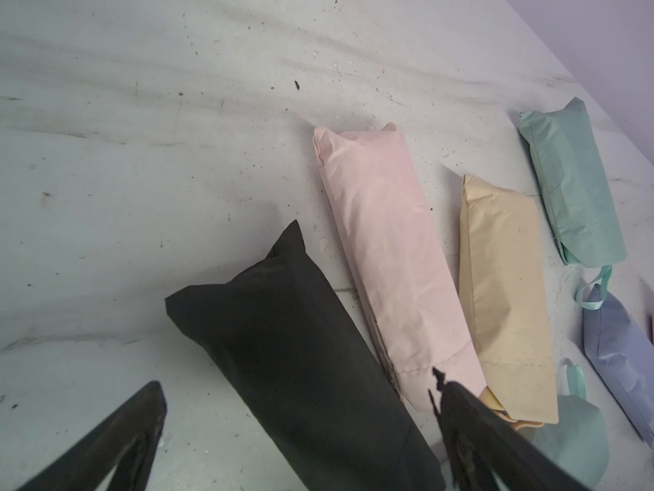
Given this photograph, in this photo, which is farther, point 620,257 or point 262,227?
point 620,257

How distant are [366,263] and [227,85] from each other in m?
0.140

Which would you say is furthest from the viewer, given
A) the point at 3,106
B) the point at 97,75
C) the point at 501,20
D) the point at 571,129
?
the point at 501,20

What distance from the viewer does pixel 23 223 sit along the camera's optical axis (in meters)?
0.115

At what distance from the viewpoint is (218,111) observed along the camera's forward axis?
0.169m

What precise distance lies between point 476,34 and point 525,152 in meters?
0.143

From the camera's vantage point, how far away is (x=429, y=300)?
16.9 cm

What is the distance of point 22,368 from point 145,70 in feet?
0.502

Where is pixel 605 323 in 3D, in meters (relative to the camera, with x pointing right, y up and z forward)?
(0.292, -0.077, 0.315)

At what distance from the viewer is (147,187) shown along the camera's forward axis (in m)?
0.142

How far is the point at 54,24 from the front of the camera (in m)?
0.133

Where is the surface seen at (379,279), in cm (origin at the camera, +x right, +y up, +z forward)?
(3.0, -1.9, 16.5)

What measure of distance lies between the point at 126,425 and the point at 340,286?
13.6cm

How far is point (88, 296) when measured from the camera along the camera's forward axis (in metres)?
0.123

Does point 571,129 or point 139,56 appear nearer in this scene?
point 139,56

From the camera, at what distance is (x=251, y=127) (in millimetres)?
178

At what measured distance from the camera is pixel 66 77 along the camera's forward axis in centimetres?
13.2

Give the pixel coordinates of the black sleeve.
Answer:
(294, 340)
